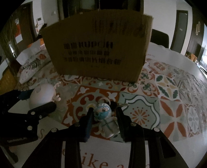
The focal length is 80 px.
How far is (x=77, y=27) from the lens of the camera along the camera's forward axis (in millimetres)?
100

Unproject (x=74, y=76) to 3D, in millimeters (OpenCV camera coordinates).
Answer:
(-82, -33, 203)

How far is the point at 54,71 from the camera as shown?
229 millimetres

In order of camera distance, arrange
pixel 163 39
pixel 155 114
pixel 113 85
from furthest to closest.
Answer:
pixel 163 39 > pixel 113 85 > pixel 155 114

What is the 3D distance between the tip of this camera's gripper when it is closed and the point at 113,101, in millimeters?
28

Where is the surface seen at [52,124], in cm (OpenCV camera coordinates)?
(-10.1, 7.0, 12.0)

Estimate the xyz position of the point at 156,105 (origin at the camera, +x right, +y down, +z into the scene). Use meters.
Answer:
(0.107, 0.035, 0.138)

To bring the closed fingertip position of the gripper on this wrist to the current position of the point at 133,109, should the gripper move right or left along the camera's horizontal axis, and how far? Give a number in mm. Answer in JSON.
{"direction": "right", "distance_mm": 51}

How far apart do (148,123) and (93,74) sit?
158 millimetres

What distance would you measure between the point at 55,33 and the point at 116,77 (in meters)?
0.168

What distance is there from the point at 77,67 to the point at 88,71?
0.101 feet

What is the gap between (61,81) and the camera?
0.196 m

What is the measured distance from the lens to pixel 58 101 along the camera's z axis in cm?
15.3

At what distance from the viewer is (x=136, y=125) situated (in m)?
0.073

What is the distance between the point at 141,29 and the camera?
0.279 feet

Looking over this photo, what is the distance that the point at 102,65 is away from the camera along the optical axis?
0.160 m

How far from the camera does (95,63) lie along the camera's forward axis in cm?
15.9

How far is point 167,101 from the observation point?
141mm

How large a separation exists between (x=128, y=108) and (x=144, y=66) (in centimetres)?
15.7

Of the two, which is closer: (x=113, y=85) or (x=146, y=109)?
(x=146, y=109)

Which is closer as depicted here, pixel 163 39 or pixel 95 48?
pixel 95 48

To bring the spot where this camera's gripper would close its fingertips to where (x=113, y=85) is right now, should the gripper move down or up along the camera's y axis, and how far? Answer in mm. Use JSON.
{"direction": "up", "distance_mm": 45}

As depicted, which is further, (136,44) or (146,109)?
(146,109)

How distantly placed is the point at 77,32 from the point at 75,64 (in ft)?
0.255

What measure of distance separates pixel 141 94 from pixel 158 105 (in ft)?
0.150

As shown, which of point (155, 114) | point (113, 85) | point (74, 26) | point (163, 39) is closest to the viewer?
point (74, 26)

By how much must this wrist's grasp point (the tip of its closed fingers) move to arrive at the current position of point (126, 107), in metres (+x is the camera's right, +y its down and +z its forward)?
(0.039, -0.002, 0.013)
